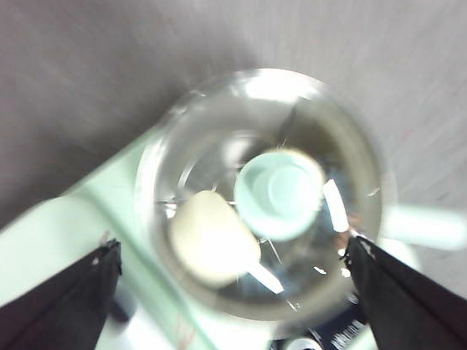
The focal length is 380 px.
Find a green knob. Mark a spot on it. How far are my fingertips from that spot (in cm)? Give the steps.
Where the fingertips would meet: at (239, 250), depth ≈ 12.3 cm
Green knob: at (280, 194), depth ≈ 18.7 cm
Ahead = object depth − fingertip depth = 18.7 − 12.3 = 6.4 cm
Right of the fingertips ≈ 2.1 cm
Down from the fingertips ≈ -1.2 cm
Distance = √(ahead² + right² + down²) = √(6.4² + 2.1² + (-1.2)²) = 6.8 cm
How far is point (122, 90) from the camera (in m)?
0.370
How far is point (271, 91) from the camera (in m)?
0.245
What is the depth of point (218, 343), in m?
0.295
